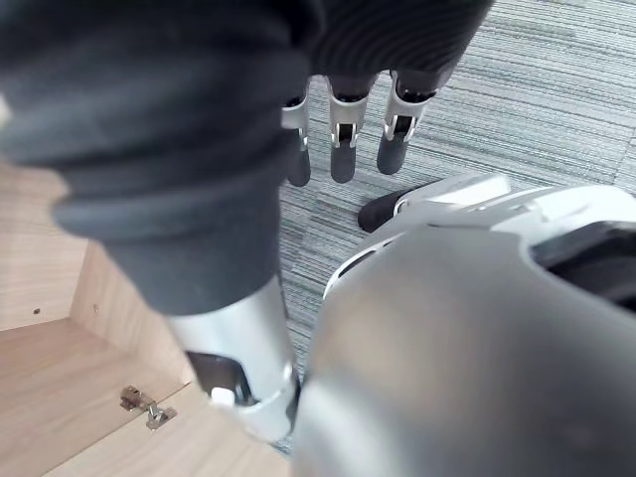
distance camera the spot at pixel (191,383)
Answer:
0.640 m.
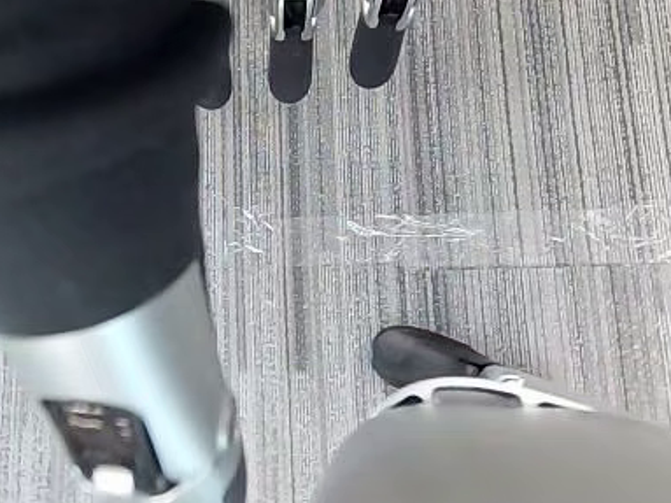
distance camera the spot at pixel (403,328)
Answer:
0.595 m.
